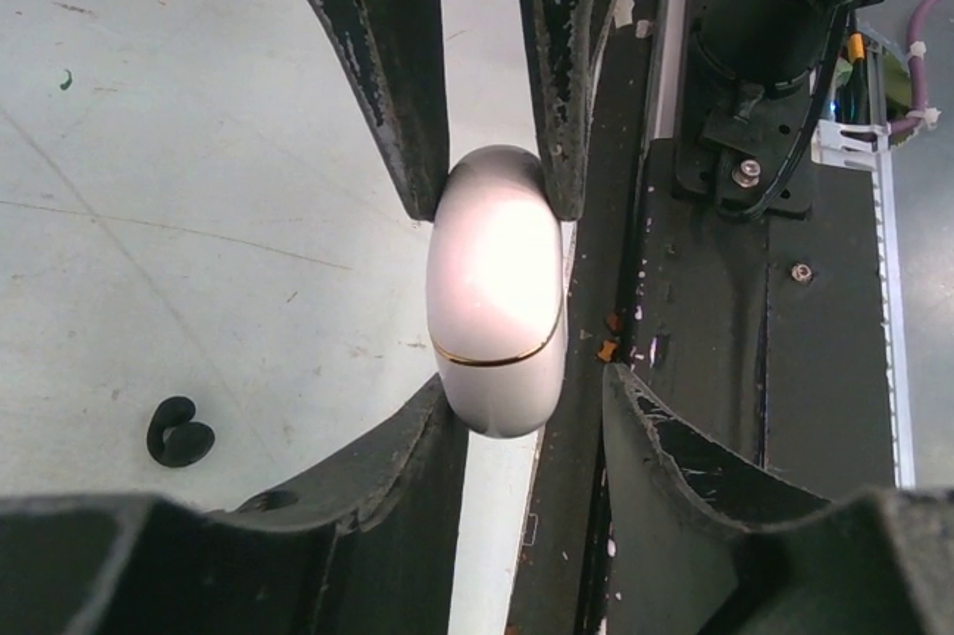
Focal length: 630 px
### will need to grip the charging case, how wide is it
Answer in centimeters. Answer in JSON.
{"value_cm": 2}

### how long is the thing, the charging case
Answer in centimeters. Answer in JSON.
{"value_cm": 5}

